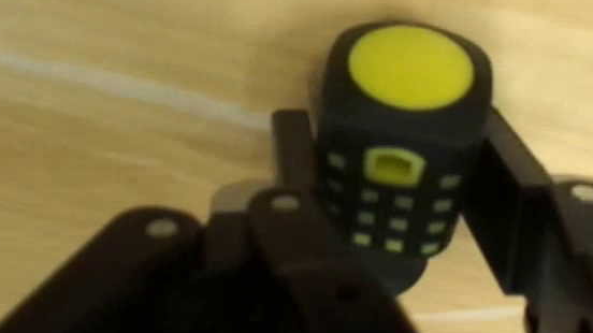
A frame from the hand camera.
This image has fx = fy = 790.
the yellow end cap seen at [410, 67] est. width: 0.9 inches
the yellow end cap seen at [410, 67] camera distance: 5.8 inches
